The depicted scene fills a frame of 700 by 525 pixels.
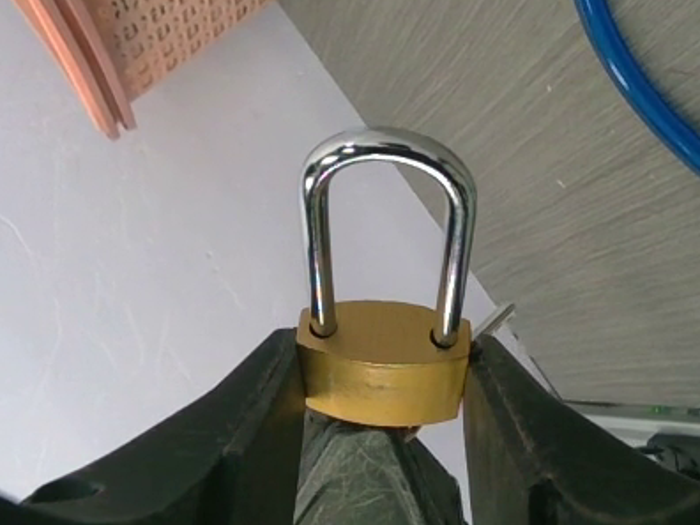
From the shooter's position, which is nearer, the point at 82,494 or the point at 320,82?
the point at 82,494

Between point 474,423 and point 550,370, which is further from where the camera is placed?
point 550,370

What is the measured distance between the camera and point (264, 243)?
726 millimetres

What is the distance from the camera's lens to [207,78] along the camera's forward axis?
0.74m

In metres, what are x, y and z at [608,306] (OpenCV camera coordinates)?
(0.170, 0.029, 0.492)

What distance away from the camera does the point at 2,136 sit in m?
0.70

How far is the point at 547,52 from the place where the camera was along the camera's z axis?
388 millimetres

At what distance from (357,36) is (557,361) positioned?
0.30 meters

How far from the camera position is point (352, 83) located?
64.0 cm

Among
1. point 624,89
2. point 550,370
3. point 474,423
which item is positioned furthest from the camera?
point 550,370

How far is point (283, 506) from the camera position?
0.12 meters

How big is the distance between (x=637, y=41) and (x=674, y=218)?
99 millimetres

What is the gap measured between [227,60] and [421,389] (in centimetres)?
65.8

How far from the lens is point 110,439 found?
2.229 feet

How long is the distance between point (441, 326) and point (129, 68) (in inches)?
18.17

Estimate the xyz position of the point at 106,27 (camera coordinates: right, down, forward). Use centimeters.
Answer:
(-15.4, -15.0, 49.5)

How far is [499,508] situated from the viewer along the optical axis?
0.328 feet

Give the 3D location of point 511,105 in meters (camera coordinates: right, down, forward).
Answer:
(0.096, -0.093, 0.447)

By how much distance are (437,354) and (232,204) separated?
1.993 feet

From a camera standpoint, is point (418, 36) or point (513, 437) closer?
point (513, 437)

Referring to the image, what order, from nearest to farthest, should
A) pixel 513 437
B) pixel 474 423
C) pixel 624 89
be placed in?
pixel 513 437 → pixel 474 423 → pixel 624 89

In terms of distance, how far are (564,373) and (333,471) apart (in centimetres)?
50.2

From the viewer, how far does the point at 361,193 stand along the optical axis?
0.75m
